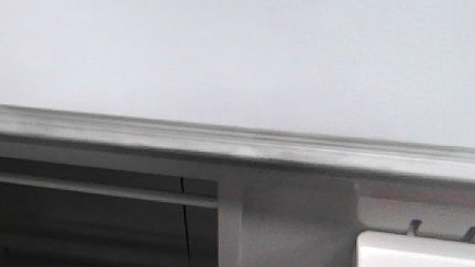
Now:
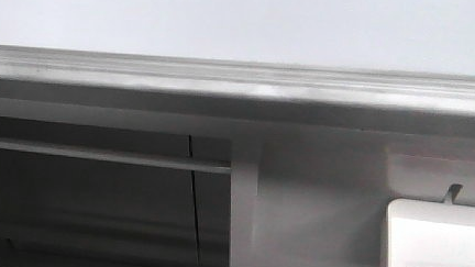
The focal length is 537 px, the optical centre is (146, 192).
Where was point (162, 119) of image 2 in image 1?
[155, 167]
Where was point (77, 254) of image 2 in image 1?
[72, 261]
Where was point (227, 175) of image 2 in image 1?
[214, 209]
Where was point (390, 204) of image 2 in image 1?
[360, 236]
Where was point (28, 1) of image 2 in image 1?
[36, 69]
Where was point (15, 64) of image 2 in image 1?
[25, 122]
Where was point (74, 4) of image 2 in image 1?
[78, 73]
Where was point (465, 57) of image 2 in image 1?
[415, 127]
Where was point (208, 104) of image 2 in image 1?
[196, 159]
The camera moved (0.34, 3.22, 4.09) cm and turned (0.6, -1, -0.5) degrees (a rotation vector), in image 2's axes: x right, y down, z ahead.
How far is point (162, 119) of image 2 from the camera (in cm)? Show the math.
In image 1: (155, 167)
Lens distortion: small
With the camera's turn undone = (155, 167) rotated by (-0.6, 1, 0.5) degrees = (165, 173)
Parallax in y = 173 - 119 = 54 px
Pixels from centre = 173 - 192 = -19 px
Depth = (focal length × move down - pixels from centre × move ahead) / parallax = (537 × 3.22 - (-19) × 4.09) / 54 = (1729.14 - (-77.71)) / 54 = 1806.85 / 54 = 33.5 cm
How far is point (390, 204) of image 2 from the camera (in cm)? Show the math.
In image 1: (360, 236)
Lens distortion: small
With the camera's turn undone = (360, 236) rotated by (-0.6, 1, 0.5) degrees = (371, 244)
Parallax in y = 244 - 204 = 40 px
Pixels from centre = 244 - 192 = 52 px
Depth = (focal length × move down - pixels from centre × move ahead) / parallax = (537 × 3.22 - 52 × 4.09) / 40 = (1729.14 - 212.68) / 40 = 1516.46 / 40 = 37.9 cm
